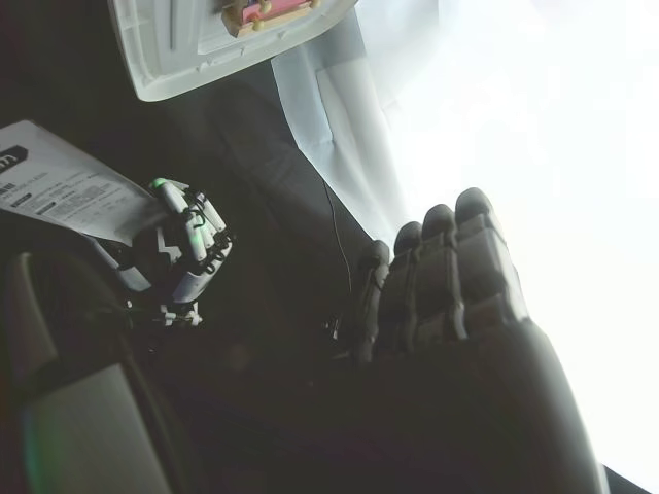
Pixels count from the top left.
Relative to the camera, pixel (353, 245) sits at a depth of 26.9in.
